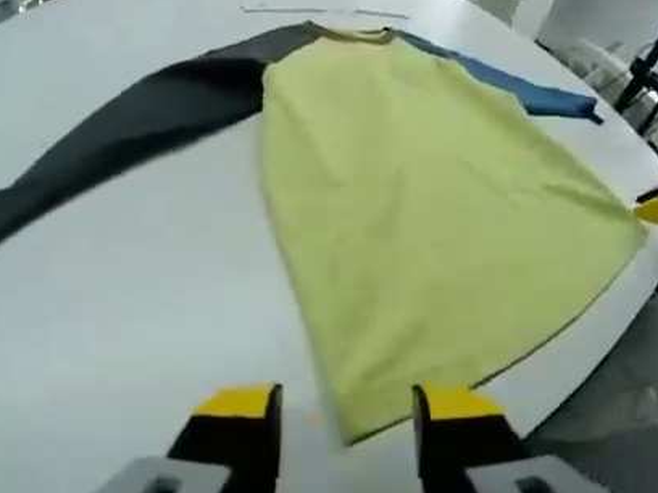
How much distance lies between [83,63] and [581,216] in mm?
582

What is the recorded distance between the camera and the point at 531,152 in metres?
0.297

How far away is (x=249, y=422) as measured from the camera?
0.085 meters

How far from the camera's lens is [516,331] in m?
0.178

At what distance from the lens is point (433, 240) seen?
0.207m

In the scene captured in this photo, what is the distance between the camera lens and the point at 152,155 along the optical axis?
0.219 m

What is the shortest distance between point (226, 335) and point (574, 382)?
20.9 centimetres

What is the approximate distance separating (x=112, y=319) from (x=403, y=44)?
1.477 ft

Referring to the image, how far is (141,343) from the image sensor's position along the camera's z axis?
0.146 metres

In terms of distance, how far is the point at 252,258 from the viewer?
0.184 meters

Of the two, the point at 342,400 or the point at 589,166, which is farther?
the point at 589,166

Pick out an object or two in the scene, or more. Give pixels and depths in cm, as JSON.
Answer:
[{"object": "thin pale strip", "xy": [304, 8], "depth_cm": 44.7}, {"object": "white round table", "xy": [86, 300], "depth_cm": 15.2}, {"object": "garment", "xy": [431, 211], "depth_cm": 22.2}, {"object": "collar", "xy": [350, 29], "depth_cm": 40.5}]

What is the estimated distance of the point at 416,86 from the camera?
324mm

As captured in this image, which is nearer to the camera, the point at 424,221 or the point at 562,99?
the point at 424,221

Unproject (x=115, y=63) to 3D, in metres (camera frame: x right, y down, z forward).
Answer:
(-0.252, -0.211, 0.297)

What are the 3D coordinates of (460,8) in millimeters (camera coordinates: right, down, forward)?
(341, -632, 693)

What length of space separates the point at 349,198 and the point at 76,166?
0.666 ft

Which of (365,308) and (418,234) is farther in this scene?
(418,234)
